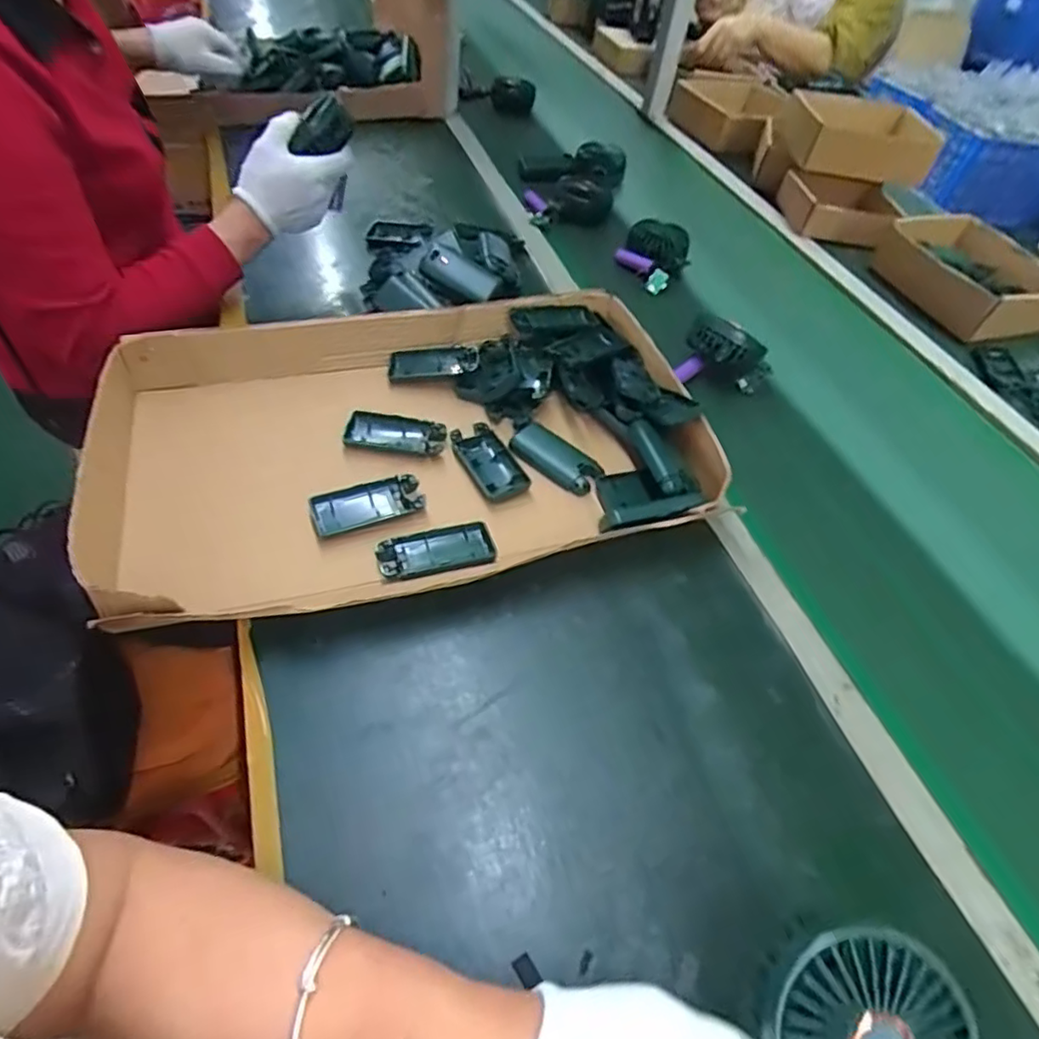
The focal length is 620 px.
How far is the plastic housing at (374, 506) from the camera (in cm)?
54.8
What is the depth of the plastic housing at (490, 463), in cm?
59.0
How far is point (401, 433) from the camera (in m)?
0.596
